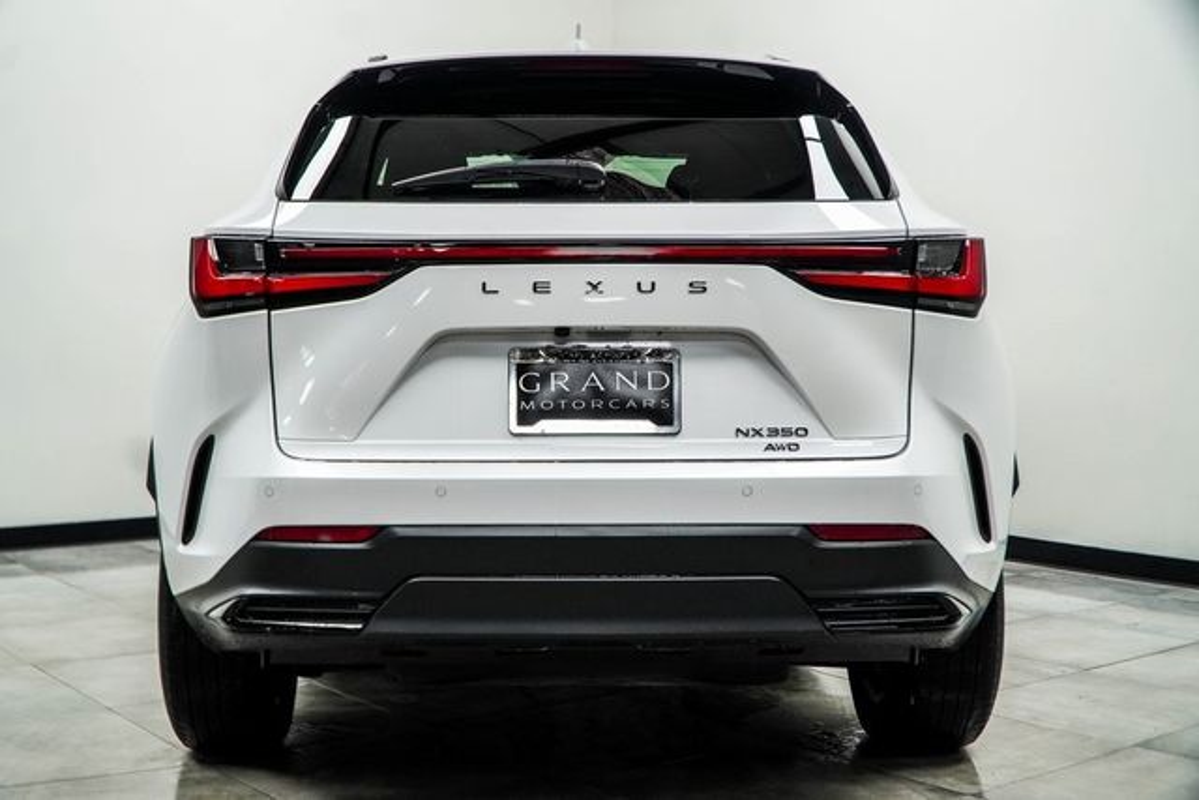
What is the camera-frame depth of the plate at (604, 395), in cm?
271.0
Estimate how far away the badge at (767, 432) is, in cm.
270.0
